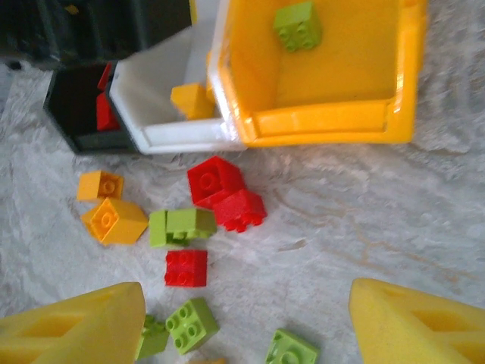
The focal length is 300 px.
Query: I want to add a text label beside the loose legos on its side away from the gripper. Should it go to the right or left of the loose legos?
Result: Left.
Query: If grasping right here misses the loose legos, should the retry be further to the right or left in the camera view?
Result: Left.
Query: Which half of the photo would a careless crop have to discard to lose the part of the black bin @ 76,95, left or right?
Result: Left.
